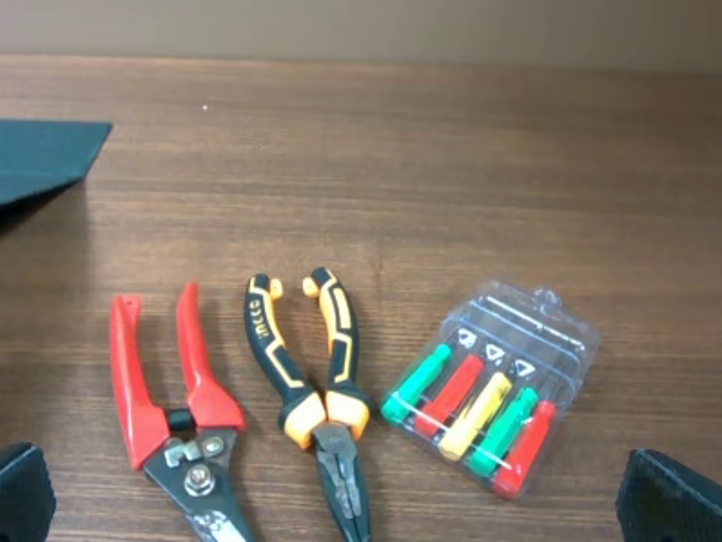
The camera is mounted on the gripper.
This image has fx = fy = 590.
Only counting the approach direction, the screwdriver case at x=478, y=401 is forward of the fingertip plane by 15.3 centimetres.
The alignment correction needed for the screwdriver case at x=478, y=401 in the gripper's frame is 6.5 centimetres right and 10.4 centimetres down.
